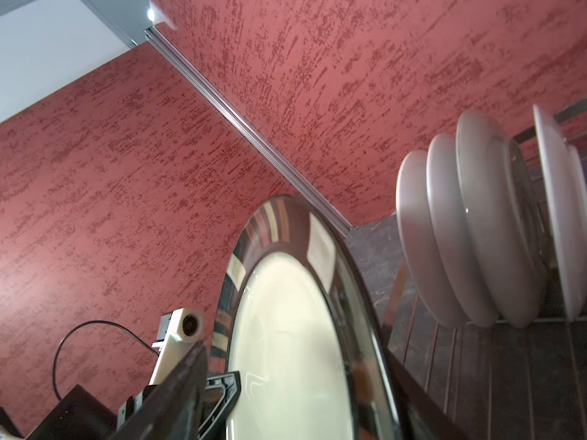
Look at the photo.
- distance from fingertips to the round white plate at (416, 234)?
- 196 mm
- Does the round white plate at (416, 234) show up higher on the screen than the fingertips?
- Yes
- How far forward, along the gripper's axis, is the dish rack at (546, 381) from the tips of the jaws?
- 75 mm
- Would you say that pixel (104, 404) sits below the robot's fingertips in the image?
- Yes
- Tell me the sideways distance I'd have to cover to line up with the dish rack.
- Right by 244 mm
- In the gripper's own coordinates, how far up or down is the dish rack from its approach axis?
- Down by 145 mm
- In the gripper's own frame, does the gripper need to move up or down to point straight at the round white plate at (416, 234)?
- Down
